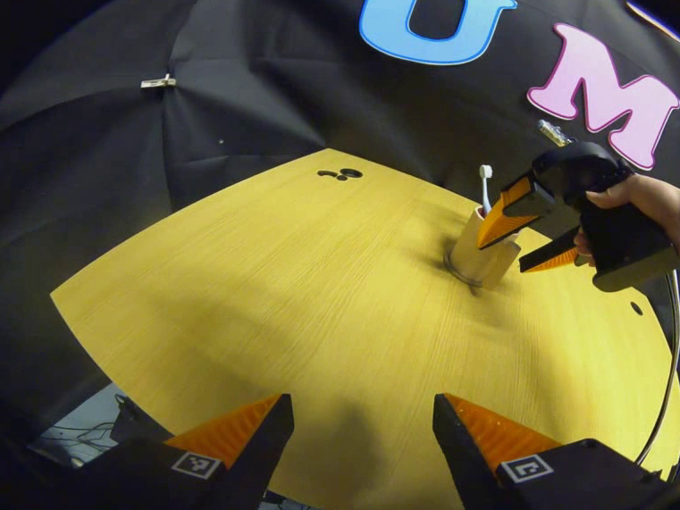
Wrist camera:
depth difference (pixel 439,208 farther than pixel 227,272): 0.273 m
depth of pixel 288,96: 0.650 m
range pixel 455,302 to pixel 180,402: 0.349 m
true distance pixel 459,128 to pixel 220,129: 0.605 m
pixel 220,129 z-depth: 0.659 m
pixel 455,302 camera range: 0.359 m
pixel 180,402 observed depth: 0.186 m
